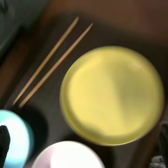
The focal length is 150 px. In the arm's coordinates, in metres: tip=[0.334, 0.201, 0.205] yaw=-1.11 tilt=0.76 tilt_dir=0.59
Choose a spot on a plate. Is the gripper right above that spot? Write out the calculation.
Plate: at (112, 94)
Spot straight below the gripper: (93, 136)
Error right in the image ≈ 0.040 m
Error up in the image ≈ 0.081 m
Image right, in the arm's axes = (cos(yaw), sin(yaw)) = (cos(-1.11), sin(-1.11)) = (0.445, -0.896)
Image up, in the arm's axes = (-sin(yaw), cos(yaw)) = (0.896, 0.445)
Move = error right × image right + error up × image up = 0.040 × (0.445, -0.896) + 0.081 × (0.896, 0.445) = (0.090, 0.000) m
Target = tip + move = (0.334, 0.201) + (0.090, 0.000) = (0.424, 0.201) m
Length of the move = √(0.090² + 0.000²) = 0.090 m
Lined up (within 0.02 m)? 0.090 ≥ 0.02, so no
